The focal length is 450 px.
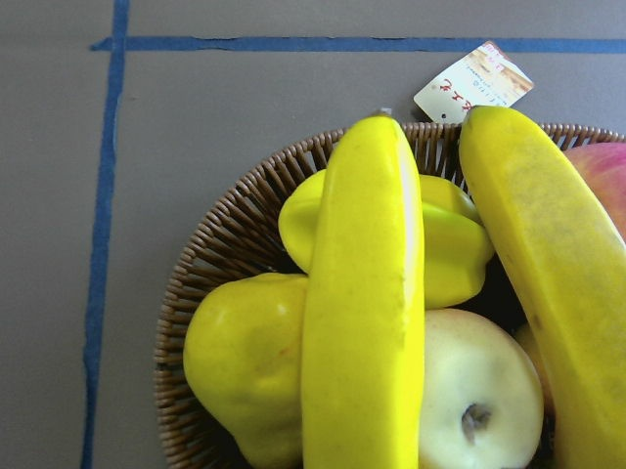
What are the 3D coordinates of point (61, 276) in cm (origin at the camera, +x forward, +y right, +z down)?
(25.5, -14.3, 2.4)

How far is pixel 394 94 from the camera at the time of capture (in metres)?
0.28

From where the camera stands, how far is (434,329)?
7.07 inches

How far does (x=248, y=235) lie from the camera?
9.14 inches

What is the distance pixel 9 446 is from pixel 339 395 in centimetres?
20.4

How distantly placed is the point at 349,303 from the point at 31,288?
0.657 feet

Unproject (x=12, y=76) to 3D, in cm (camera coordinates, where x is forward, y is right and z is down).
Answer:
(27.6, -18.5, -9.6)

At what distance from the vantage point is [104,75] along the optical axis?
278mm

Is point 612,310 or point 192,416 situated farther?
point 192,416

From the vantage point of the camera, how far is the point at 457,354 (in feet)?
0.57

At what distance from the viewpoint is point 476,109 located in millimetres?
209

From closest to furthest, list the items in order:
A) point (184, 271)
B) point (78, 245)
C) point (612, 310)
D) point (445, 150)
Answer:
point (612, 310), point (184, 271), point (445, 150), point (78, 245)

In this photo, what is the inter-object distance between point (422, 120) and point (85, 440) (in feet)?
0.86

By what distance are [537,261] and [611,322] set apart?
3.1cm

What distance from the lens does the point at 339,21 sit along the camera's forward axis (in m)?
0.29

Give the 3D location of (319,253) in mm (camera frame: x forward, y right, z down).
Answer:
(162, 2, 7)

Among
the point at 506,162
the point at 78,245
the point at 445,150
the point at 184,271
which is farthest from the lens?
the point at 78,245

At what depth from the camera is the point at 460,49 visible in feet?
0.95

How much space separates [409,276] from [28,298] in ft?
0.72

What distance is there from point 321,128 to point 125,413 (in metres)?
0.20

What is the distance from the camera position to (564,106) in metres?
0.29

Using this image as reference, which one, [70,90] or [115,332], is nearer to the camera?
[115,332]

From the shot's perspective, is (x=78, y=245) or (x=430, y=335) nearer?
(x=430, y=335)
